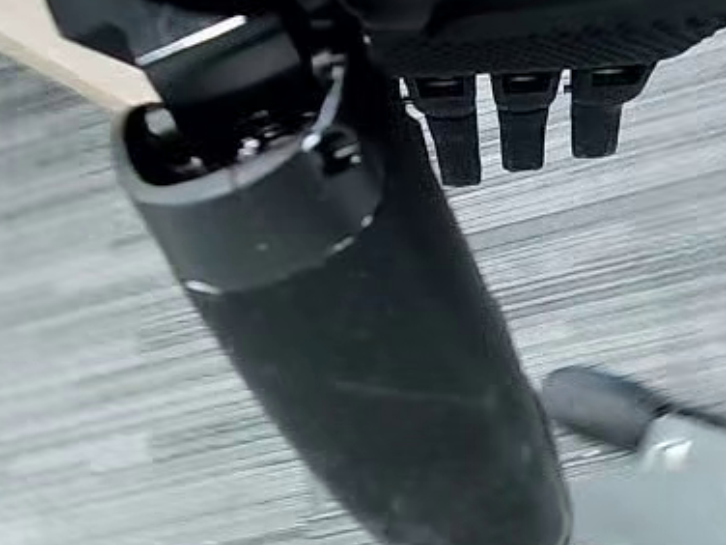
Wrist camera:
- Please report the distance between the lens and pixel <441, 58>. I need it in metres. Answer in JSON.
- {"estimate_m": 0.067}
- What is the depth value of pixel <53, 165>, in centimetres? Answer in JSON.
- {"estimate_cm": 72.6}
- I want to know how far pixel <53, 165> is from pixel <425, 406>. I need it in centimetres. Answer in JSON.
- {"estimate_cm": 75.1}
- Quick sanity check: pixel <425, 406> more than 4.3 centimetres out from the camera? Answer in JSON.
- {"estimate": true}
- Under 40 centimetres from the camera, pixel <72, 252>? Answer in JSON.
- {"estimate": false}
